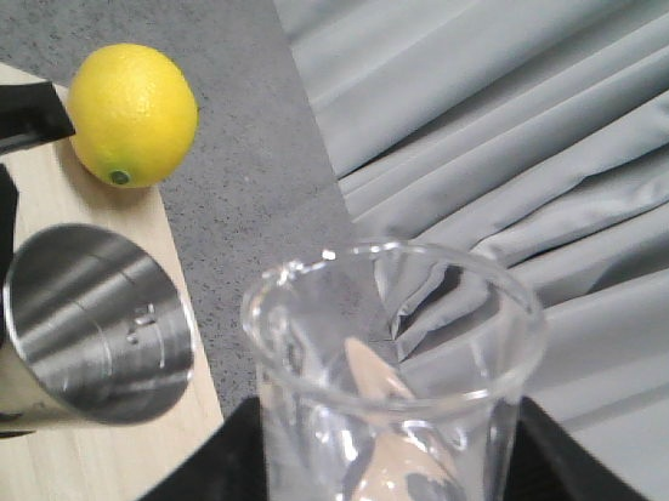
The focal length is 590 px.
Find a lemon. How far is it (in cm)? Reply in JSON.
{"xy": [130, 100], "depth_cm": 29.3}
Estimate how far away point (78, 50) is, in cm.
38.4
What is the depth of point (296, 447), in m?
0.08
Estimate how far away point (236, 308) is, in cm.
43.3
